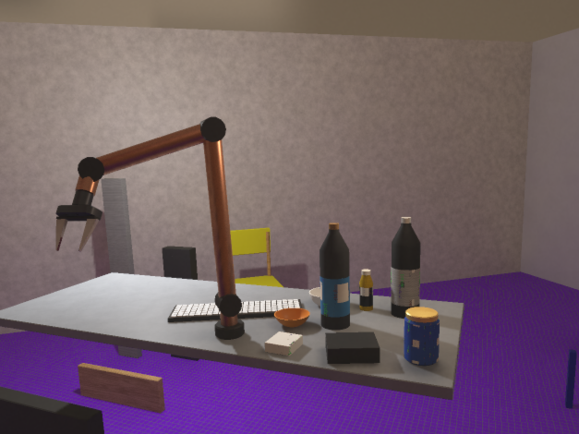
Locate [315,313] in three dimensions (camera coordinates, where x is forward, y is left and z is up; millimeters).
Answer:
(1497, -85, -316)

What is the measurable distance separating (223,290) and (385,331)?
1.575ft

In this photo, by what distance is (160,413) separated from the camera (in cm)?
258.0

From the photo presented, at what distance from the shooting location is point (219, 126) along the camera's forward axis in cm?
122.9

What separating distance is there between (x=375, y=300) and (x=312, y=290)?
0.733ft

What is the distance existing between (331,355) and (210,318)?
491mm

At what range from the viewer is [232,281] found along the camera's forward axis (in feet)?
4.28

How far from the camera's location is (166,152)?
1.25 m

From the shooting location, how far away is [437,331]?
1.10 m

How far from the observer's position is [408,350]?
1.12 meters

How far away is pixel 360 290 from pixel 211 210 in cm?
56.8

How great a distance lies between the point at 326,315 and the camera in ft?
4.44

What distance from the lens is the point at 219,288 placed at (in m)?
1.31

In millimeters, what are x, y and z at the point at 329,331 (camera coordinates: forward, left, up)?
(1344, -117, -336)

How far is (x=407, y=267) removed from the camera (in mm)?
1399

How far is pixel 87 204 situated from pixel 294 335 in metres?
0.65

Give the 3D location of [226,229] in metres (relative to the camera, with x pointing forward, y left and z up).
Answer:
(1.281, 0.174, -0.036)
